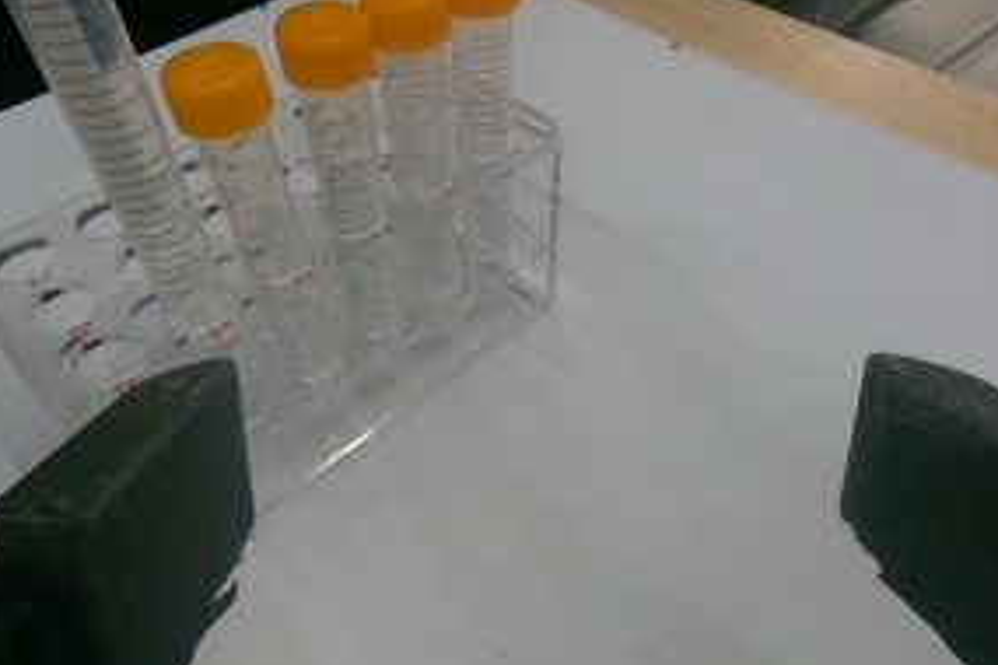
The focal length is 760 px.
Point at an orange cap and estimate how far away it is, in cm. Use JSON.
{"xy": [327, 47], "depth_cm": 15.9}
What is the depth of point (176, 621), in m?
0.079
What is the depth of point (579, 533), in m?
0.220
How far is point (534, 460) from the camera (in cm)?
23.6
